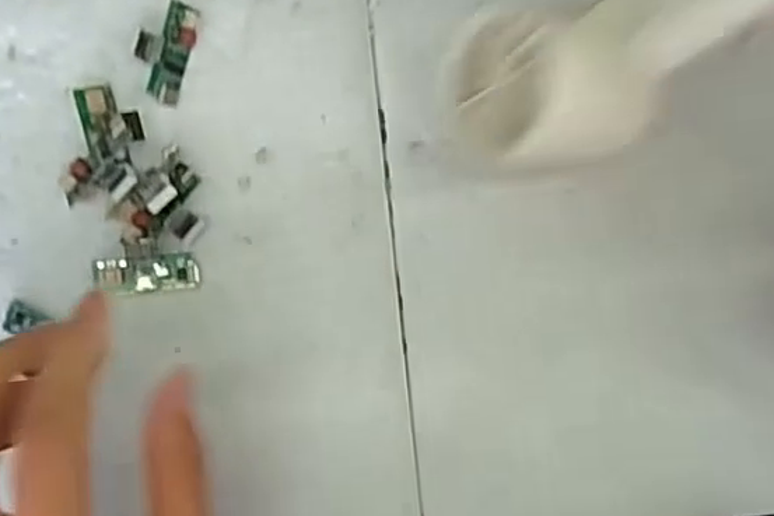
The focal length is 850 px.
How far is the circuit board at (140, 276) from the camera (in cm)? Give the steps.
Edge pixels: (92, 278), (200, 268)
Physical span ≈ 4.2 cm
Span in pixels = √((200 − 92)² + (278 − 268)²) = 108 px
Depth = focal length × physical span / span in pixels = 850 × 4.2 / 108 = 33.1 cm
